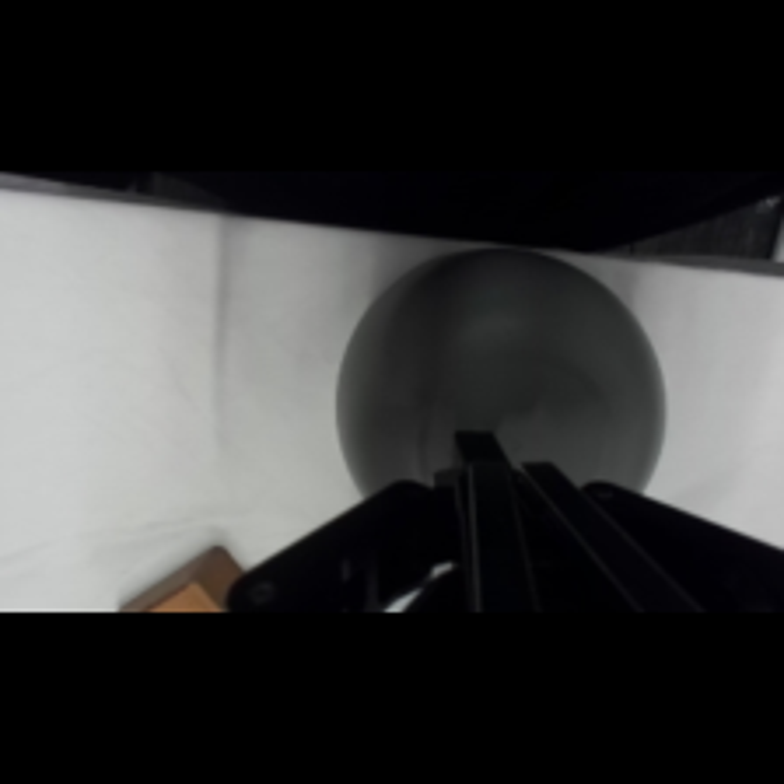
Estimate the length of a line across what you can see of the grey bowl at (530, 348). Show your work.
Physical span ≈ 14.7 cm
Opposite edges: (343, 373), (658, 369)
Apparent span = sqrt((658 - 343)^2 + (373 - 369)^2) = 315 px
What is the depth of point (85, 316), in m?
0.235
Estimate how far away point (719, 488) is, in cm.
24.5
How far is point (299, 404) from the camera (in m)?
0.241
